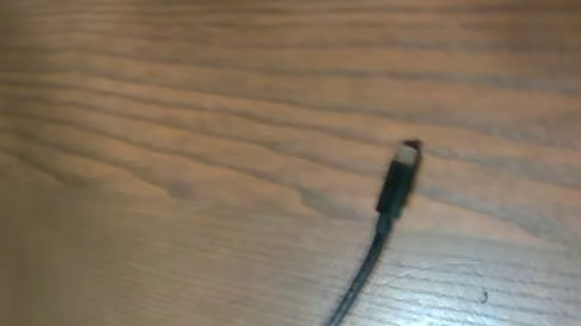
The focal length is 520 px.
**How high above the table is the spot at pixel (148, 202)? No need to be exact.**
About 0 mm.

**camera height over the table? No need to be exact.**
About 213 mm.

